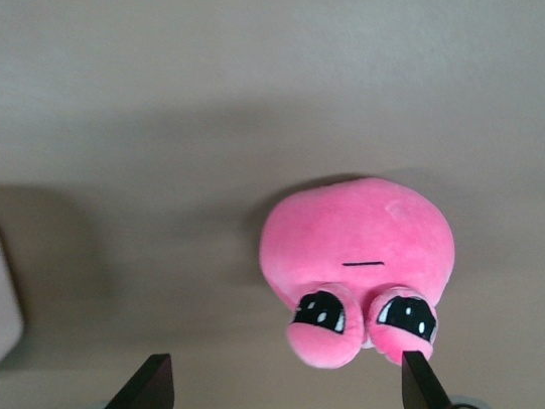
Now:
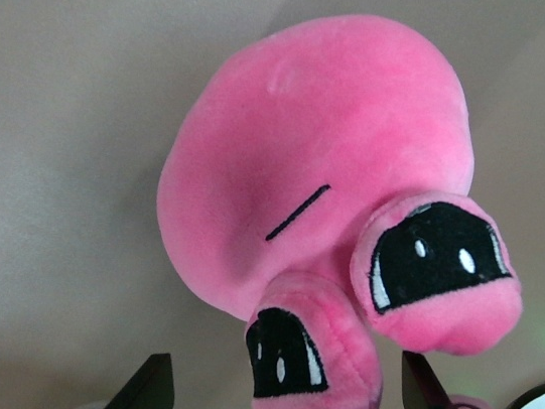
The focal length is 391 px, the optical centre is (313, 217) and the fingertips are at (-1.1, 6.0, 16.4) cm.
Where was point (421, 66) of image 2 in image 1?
[445, 247]
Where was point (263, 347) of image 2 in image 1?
[315, 304]
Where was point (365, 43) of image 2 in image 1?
[431, 220]
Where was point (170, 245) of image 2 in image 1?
[276, 236]
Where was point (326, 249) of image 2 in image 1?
[365, 287]
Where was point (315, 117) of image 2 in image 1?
[397, 233]
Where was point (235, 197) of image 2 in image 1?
[343, 237]
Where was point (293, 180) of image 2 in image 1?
[372, 250]
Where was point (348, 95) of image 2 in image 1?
[414, 235]
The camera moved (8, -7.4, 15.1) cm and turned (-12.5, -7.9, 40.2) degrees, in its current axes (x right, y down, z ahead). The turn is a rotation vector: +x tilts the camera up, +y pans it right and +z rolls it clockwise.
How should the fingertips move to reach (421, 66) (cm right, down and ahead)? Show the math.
In image 1: (445, 247)
Lens distortion: small
Without the rotation = (445, 247) rotated by (12.5, 7.9, -40.2) degrees = (466, 46)
Disparity in x = 466 - 421 = 45 px
Pixels from centre = 466 - 313 = 153 px
Depth = (focal length × move right - pixels from centre × move ahead) / disparity = (391 × 8 - 153 × 15.1) / 45 = (3128 - 2310.3) / 45 = 817.7 / 45 = 18.2 cm
Right of the camera = (x - centre x) × depth / focal length = (421 - 313) × 18.2 / 391 = 5.0 cm
Down from the camera = (y - centre y) × depth / focal length = (66 - 217) × 18.2 / 391 = -7.0 cm
Offset = (right, down, depth) - fingertips = (5.0, -7.0, 18.2) - (-1.1, 6.0, 16.4) = (6.1, -13.0, 1.8) cm
Between the fingers? no
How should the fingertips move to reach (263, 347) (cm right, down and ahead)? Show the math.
In image 1: (315, 304)
Lens distortion: small
Without the rotation = (315, 304) rotated by (12.5, 7.9, -40.2) degrees = (392, 185)
Disparity in y = 185 - 347 = -162 px
Pixels from centre = 185 - 217 = -32 px
Depth = (focal length × move down - pixels from centre × move ahead) / disparity = (391 × (-7.4) - (-32) × 15.1) / (-162) = (-2893.4 - (-483.2)) / (-162) = -2410.2 / (-162) = 14.9 cm
Right of the camera = (x - centre x) × depth / focal length = (263 - 313) × 14.9 / 391 = -1.9 cm
Down from the camera = (y - centre y) × depth / focal length = (347 - 217) × 14.9 / 391 = 5.0 cm
Offset = (right, down, depth) - fingertips = (-1.9, 5.0, 14.9) - (-1.1, 6.0, 16.4) = (-0.8, -1.0, -1.5) cm
Between the fingers? maybe
